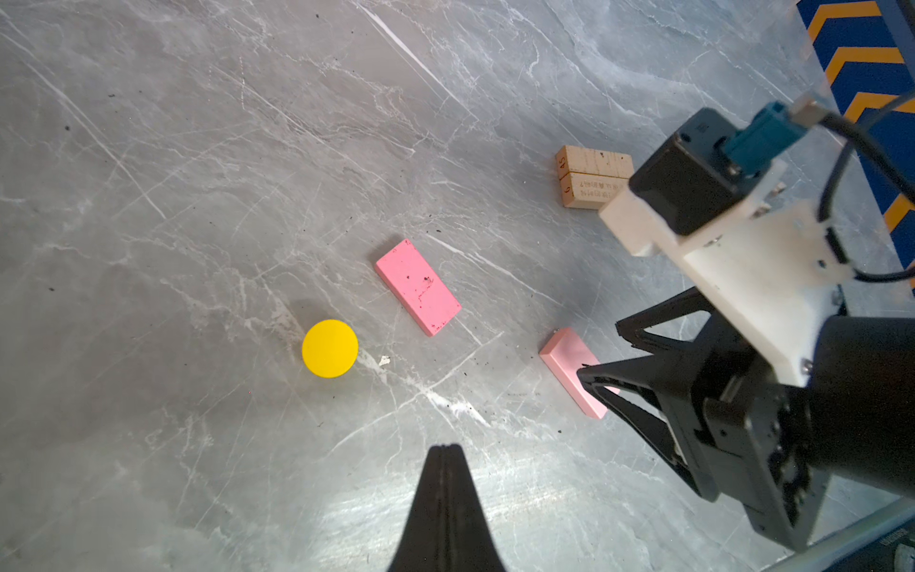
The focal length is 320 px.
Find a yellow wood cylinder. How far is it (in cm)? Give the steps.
Pixel: (330, 347)
Endpoints: (306, 333), (353, 364)
Apparent size = √((353 - 306)² + (364 - 333)²) = 56 px
True size ≈ 3.0 cm
Distance = focal length × true size / apparent size = 320 × 3.0 / 56 = 17.1 cm
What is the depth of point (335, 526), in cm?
18.8
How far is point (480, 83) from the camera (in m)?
0.292
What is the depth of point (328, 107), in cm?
24.4
